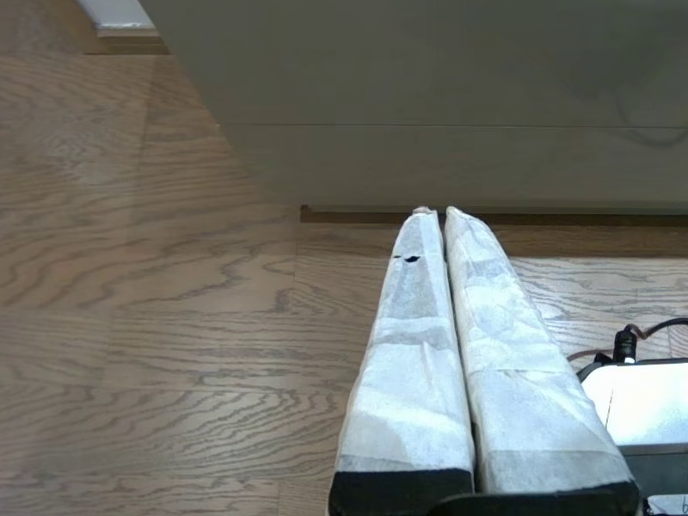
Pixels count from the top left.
<question>what depth is the spot at pixel (x=58, y=412) at
[centimeters] Round it.</question>
<answer>98</answer>
<question>The spot at pixel (x=614, y=55) and the spot at pixel (x=526, y=136): which is further from the camera?</question>
<answer>spot at pixel (x=526, y=136)</answer>
<question>The spot at pixel (x=348, y=109) further away than the spot at pixel (x=336, y=342)?</question>
<answer>No</answer>
<question>Q: distance between the spot at pixel (x=292, y=332) and the spot at pixel (x=614, y=55) in centimeters? Round it.</question>
<answer>66</answer>
<question>Is the spot at pixel (x=292, y=332) or is the spot at pixel (x=240, y=36) the farther one from the camera?</question>
<answer>spot at pixel (x=292, y=332)</answer>
